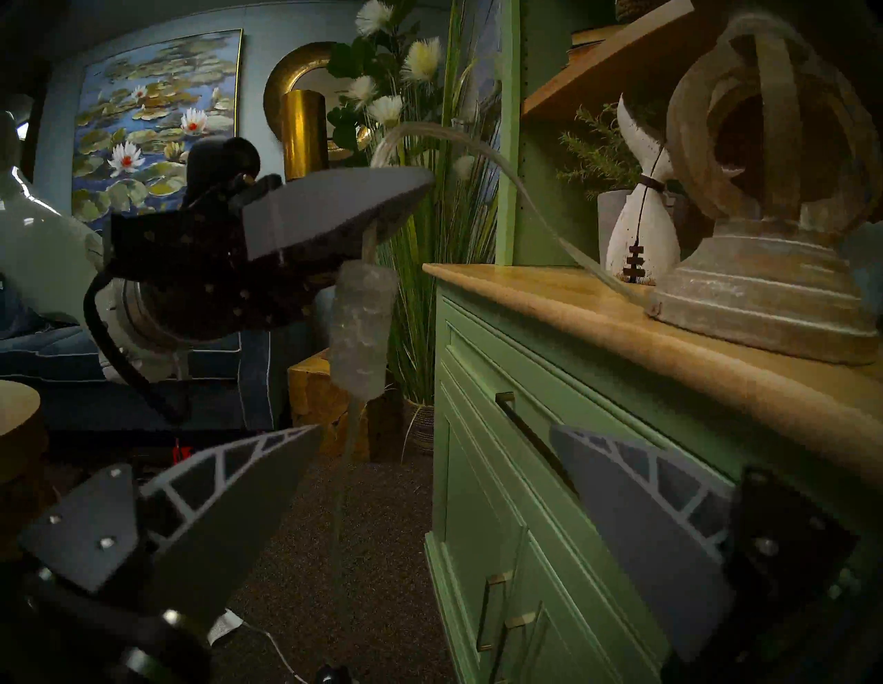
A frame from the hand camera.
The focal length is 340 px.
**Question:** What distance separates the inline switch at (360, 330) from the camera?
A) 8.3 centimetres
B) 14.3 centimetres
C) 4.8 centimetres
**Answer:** B

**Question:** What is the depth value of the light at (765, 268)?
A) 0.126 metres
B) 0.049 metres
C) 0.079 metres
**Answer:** A

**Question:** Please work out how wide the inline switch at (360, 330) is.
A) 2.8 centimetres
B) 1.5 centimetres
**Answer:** A

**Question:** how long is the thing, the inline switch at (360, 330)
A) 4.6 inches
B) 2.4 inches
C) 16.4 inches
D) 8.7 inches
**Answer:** B

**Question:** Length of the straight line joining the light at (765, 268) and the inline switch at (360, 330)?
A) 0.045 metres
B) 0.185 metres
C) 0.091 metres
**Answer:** B

